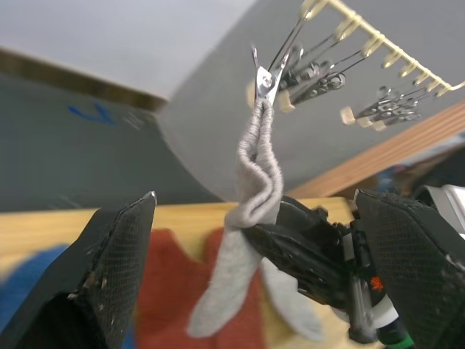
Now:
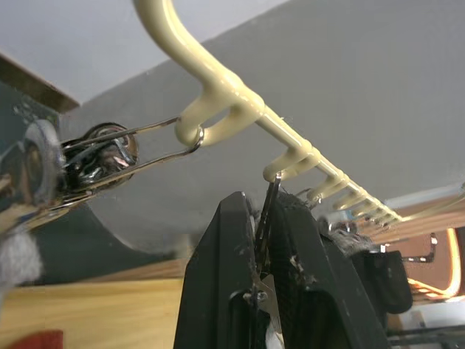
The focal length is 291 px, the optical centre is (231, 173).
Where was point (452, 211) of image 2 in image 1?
out of view
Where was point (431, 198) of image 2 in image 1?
out of view
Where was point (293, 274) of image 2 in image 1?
on the gripper
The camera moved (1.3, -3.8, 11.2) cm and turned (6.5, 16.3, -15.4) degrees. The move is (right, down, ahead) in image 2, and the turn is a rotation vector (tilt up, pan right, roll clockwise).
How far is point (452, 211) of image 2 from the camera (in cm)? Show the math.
In image 1: out of view, so can't triangulate
Depth by eye ≈ 42.5 cm
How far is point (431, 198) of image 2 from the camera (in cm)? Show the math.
In image 1: out of view, so can't triangulate
Depth by eye ≈ 43.8 cm
